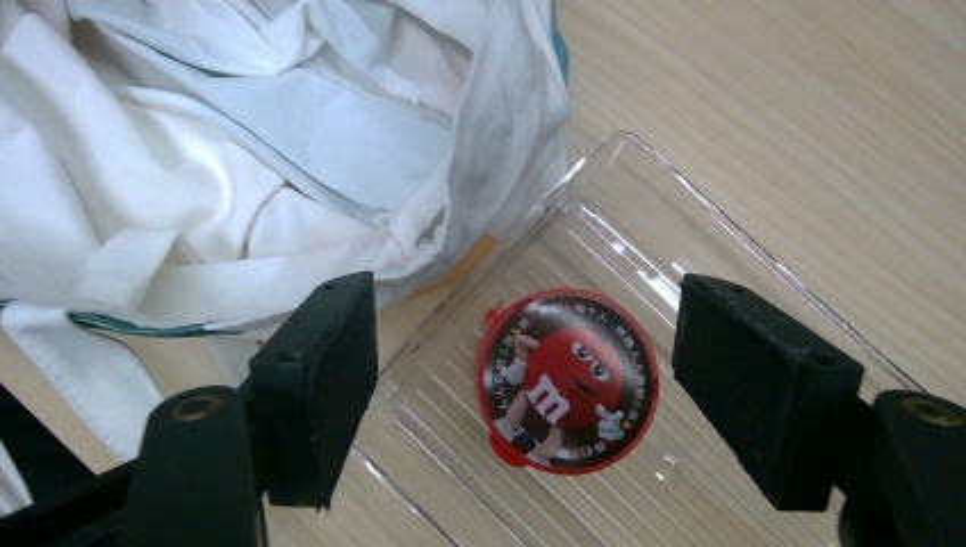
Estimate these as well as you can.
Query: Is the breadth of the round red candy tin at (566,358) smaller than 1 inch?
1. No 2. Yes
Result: 1
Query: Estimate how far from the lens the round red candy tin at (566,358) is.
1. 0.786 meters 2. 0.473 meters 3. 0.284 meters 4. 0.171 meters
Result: 4
